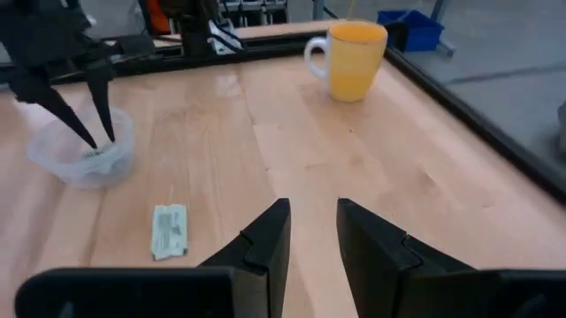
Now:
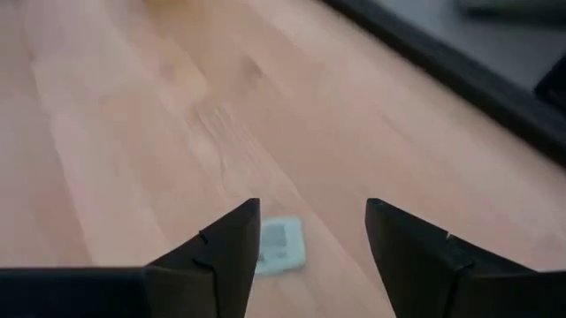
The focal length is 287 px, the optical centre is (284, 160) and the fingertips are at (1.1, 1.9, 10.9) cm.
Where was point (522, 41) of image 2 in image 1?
out of view
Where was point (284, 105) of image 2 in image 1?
[456, 217]
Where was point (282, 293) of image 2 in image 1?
out of view
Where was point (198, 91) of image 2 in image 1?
[382, 185]
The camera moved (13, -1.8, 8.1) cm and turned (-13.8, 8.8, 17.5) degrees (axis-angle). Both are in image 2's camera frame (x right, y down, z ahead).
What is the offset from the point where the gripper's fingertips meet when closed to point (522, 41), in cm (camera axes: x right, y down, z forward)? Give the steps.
In image 1: out of view, so can't triangulate
Depth ≈ 24.6 cm
Right of the camera ≈ 20.7 cm
Down from the camera ≈ -10.4 cm
From the fingertips = (right, down, depth) − fingertips = (20.7, -10.4, 24.6) − (1.1, 1.9, 10.9) = (19.6, -12.3, 13.7) cm
Between the fingers? no
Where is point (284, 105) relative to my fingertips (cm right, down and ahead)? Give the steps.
In image 1: (456, 217)
Lens distortion: small
With the camera's turn undone = (456, 217) rotated by (13.8, -8.8, -17.5) degrees = (400, 103)
Parallax in x = 400 − 284 = 116 px
Pixels from centre = 400 − 284 = 116 px
Depth = (focal length × move right − pixels from centre × move ahead) / parallax = (287 × 13 − 116 × 8.1) / 116 = (3731 − 939.6) / 116 = 2791.4 / 116 = 24.1 cm
Right of the camera = (x − centre x) × depth / focal length = (284 − 284) × 24.1 / 287 = 0.0 cm
Down from the camera = (y − centre y) × depth / focal length = (105 − 160) × 24.1 / 287 = -4.6 cm
From the fingertips = (right, down, depth) − fingertips = (0.0, -4.6, 24.1) − (1.1, 1.9, 10.9) = (-1.1, -6.5, 13.2) cm
Between the fingers? no
